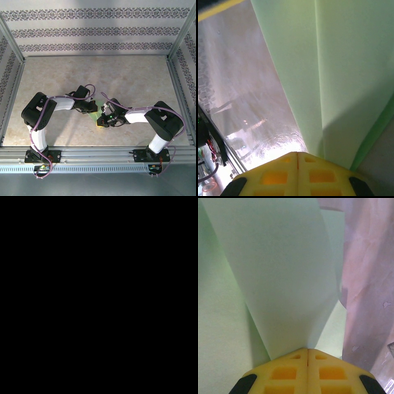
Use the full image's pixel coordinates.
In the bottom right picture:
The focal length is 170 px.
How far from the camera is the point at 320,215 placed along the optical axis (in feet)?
0.247

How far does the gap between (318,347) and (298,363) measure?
0.026 m

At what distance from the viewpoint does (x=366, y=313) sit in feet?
0.416

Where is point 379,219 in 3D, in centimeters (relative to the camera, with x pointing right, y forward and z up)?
(5.6, 10.8, 5.2)

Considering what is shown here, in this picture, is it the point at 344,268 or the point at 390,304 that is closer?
the point at 344,268

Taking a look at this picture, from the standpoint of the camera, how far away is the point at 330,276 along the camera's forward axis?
0.089 metres

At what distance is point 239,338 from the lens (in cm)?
6.7

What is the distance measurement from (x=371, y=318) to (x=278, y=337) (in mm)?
92

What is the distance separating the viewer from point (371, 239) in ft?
0.352

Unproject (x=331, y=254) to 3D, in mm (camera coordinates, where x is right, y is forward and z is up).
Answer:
(19, 86, 22)

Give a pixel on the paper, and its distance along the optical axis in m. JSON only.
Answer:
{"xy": [279, 270], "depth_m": 0.068}

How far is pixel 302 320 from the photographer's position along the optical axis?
8.4 centimetres

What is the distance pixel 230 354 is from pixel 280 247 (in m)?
0.047

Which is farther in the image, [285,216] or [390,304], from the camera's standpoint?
[390,304]

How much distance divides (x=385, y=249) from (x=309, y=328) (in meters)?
0.087

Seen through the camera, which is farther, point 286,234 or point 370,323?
point 370,323

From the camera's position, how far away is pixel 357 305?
0.116m

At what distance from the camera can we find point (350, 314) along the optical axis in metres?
0.113
